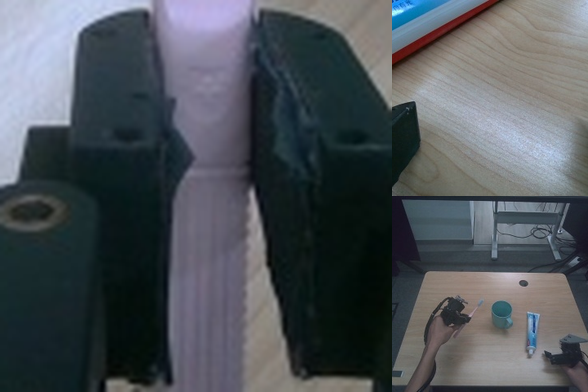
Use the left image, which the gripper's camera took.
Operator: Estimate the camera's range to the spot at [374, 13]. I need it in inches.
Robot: About 8 inches.
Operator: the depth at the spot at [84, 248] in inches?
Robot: About 3 inches.
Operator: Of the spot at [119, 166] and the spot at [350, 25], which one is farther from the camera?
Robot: The spot at [350, 25].
